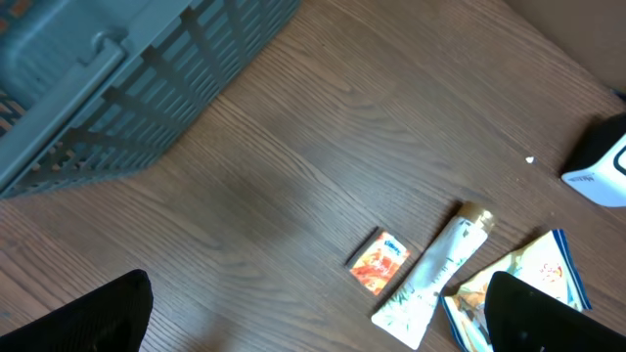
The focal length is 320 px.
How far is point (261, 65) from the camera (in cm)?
44.5
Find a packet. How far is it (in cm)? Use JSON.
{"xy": [540, 263], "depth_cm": 43.4}
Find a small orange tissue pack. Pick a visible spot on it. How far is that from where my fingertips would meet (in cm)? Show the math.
Where the fingertips would meet: at (311, 289), depth ≈ 9.5 cm
Small orange tissue pack: at (377, 260), depth ≈ 42.3 cm
Forward = object depth − fingertip depth = 42.3 − 9.5 = 32.8 cm
Right of the fingertips ≈ 8.4 cm
Down from the fingertips ≈ 7.8 cm
Straight-line distance = √(forward² + right² + down²) = √(32.8² + 8.4² + 7.8²) = 34.7 cm
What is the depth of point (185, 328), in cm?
42.5
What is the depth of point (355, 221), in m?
0.45
